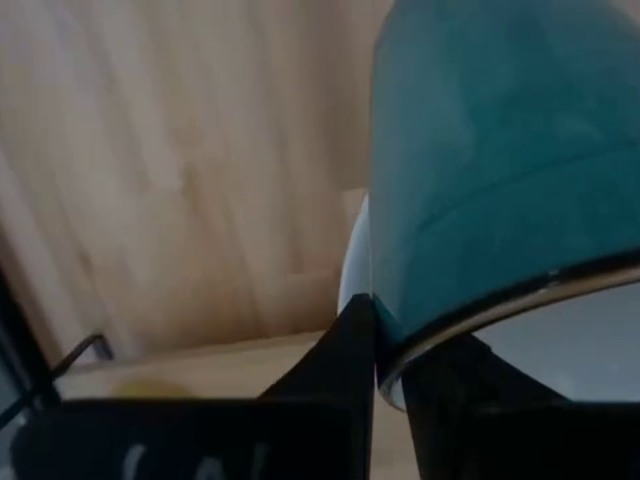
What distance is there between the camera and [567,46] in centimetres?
9.3

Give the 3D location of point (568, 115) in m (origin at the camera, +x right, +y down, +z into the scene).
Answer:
(0.047, -0.024, 0.078)

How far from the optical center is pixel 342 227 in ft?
0.901

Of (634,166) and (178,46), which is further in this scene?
(178,46)

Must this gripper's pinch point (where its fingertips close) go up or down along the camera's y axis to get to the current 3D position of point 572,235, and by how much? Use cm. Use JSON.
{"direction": "up", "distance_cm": 2.1}

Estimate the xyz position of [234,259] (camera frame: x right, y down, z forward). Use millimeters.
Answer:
(-57, 13, 295)

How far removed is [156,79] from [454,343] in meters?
0.250

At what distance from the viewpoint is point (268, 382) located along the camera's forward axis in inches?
10.48

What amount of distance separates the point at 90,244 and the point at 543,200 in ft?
1.011

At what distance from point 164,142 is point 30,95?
87mm

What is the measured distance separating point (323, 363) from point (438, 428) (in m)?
0.023

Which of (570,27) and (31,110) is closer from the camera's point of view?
(570,27)

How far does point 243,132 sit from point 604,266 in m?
0.233

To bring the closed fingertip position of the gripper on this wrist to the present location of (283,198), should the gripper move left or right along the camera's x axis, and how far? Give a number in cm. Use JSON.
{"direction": "left", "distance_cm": 4.1}

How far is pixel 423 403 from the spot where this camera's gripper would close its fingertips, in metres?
0.032

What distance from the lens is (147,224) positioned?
0.971 ft

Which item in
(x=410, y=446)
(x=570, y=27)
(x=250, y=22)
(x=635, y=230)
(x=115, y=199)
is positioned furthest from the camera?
(x=115, y=199)

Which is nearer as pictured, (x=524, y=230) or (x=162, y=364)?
(x=524, y=230)

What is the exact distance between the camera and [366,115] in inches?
9.81

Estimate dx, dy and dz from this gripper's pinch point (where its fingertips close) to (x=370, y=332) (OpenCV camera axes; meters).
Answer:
(-0.009, -0.003, -0.026)

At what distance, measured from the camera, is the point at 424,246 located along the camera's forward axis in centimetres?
8.3

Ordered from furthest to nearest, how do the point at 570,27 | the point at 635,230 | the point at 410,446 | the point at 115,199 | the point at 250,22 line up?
the point at 115,199, the point at 410,446, the point at 250,22, the point at 570,27, the point at 635,230

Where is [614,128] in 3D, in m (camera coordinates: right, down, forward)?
(0.053, -0.020, 0.073)

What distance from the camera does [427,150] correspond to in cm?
9.5

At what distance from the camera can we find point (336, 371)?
0.067 m

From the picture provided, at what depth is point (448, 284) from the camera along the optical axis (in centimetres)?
7.4
